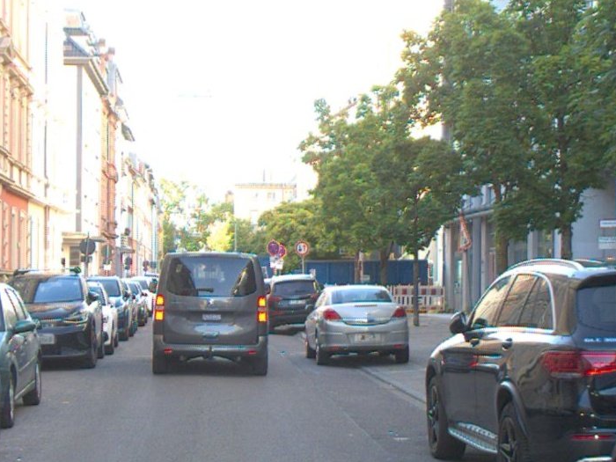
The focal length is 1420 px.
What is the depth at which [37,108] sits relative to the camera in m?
53.0

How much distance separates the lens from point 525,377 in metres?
9.48

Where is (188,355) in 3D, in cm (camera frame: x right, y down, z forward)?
(-182, 181, 2159)

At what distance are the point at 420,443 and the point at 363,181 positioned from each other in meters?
36.4

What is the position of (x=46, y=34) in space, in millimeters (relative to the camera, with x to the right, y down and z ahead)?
(-10593, -7546, 57189)

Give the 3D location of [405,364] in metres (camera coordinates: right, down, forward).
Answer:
(1.75, 2.31, 25.82)

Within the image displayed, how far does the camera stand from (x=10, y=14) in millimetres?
47112

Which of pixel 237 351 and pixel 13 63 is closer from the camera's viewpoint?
pixel 237 351

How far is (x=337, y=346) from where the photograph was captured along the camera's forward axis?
25673 mm

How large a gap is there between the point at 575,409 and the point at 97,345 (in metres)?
16.6

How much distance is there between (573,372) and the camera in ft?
29.7

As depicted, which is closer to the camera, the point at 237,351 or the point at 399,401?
the point at 399,401

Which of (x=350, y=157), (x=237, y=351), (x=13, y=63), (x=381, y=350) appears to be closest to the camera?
(x=237, y=351)

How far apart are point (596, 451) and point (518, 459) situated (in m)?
0.90

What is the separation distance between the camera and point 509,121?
29.0 metres

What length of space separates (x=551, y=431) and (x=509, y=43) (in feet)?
51.6

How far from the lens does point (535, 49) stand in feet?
83.2

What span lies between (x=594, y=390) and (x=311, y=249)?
62.6 metres

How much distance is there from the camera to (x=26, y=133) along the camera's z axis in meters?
51.1

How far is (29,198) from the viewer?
168 feet

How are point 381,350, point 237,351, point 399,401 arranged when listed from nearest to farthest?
point 399,401 < point 237,351 < point 381,350

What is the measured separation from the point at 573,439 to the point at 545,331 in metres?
0.94
